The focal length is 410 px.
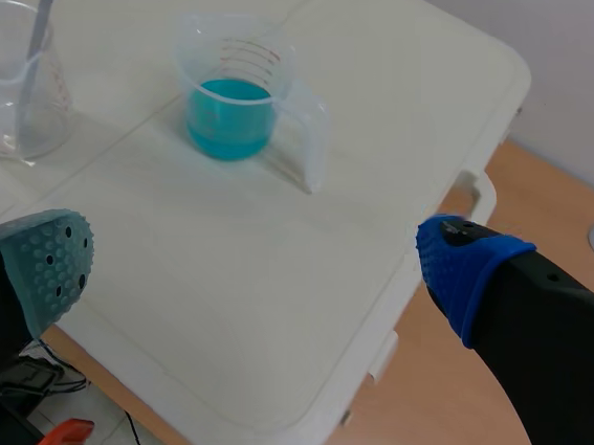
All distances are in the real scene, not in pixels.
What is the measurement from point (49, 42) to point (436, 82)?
39.1 centimetres

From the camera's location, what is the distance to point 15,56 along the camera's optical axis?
1.035ft

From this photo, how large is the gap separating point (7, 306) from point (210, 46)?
11.77 inches

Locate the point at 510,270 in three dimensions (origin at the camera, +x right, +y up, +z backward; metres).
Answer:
(0.044, -0.010, -0.085)

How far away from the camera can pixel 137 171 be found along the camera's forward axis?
0.350m

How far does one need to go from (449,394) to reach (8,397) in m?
0.524

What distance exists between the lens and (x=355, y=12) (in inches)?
20.08

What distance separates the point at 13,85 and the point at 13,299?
9.53 inches

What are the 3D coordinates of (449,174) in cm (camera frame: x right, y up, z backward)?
(15.5, 4.9, -41.5)

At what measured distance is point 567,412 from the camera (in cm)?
7.1

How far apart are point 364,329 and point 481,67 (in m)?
0.374

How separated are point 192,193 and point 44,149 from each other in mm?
125

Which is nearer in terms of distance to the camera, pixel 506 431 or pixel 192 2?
pixel 192 2

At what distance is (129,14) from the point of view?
43.6 cm

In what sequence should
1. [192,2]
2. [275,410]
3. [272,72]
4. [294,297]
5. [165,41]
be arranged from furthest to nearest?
[192,2] > [165,41] > [272,72] > [294,297] > [275,410]

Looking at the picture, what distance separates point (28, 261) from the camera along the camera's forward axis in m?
0.090

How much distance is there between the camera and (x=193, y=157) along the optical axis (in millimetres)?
367

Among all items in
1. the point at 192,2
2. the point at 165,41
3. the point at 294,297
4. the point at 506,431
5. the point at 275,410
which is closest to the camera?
the point at 275,410

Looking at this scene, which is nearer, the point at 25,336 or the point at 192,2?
the point at 25,336

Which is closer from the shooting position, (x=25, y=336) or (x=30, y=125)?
(x=25, y=336)

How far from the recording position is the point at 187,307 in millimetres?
305

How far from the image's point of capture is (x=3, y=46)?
31.1 centimetres

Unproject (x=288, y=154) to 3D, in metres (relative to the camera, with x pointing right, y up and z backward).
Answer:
(-0.008, 0.064, -0.388)
